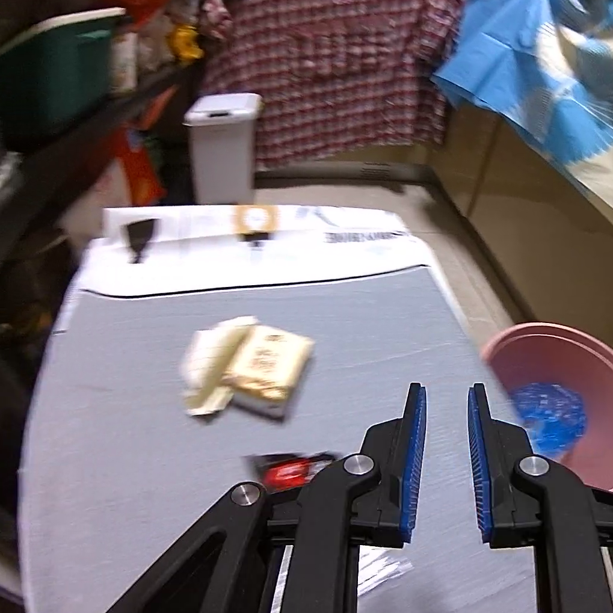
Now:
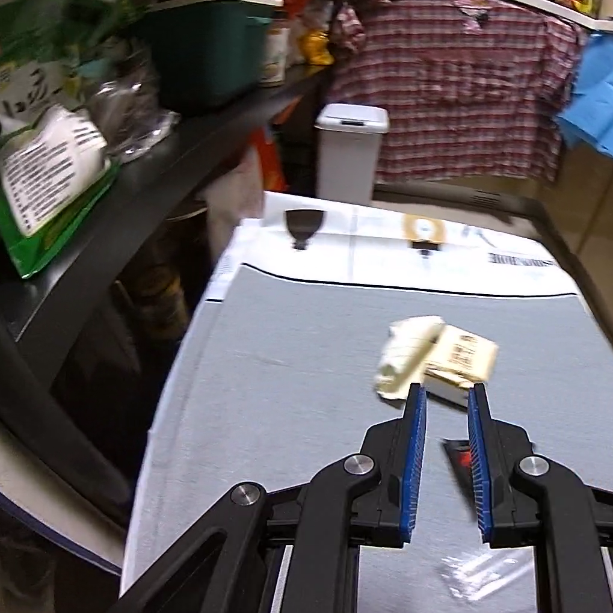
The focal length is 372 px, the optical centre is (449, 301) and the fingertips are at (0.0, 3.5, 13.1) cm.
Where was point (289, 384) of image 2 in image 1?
[114, 410]
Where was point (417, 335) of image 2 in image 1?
[215, 343]
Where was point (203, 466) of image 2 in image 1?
[52, 500]
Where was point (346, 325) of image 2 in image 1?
[167, 339]
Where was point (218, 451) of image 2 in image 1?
[61, 485]
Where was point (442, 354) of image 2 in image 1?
[241, 360]
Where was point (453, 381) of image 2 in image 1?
[252, 389]
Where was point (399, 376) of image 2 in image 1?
[202, 390]
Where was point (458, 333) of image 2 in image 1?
[265, 333]
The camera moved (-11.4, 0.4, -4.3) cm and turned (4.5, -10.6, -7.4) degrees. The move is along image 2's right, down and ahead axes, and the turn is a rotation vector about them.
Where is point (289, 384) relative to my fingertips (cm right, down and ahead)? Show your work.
Match in image 1: (114, 410)
Lens distortion: too large to triangulate
Estimated depth ≈ 29.0 cm
Right of the camera ≈ -13.7 cm
Down from the camera ≈ 7.1 cm
Offset = (right, down, depth) - fingertips = (-13.7, 7.1, 29.0) - (0.0, 3.5, 13.1) = (-13.7, 3.6, 15.9) cm
Between the fingers? no
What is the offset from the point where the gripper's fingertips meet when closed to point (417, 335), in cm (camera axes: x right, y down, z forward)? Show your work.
Match in image 1: (215, 343)
Lens distortion: too large to triangulate
Estimated depth ≈ 32.3 cm
Right of the camera = (x - centre x) * depth / focal length = (417 - 449) * 32.3 / 372 = -2.8 cm
Down from the camera = (y - centre y) * depth / focal length = (335 - 301) * 32.3 / 372 = 3.0 cm
Offset = (right, down, depth) - fingertips = (-2.8, 3.0, 32.3) - (0.0, 3.5, 13.1) = (-2.8, -0.5, 19.2) cm
Between the fingers? no
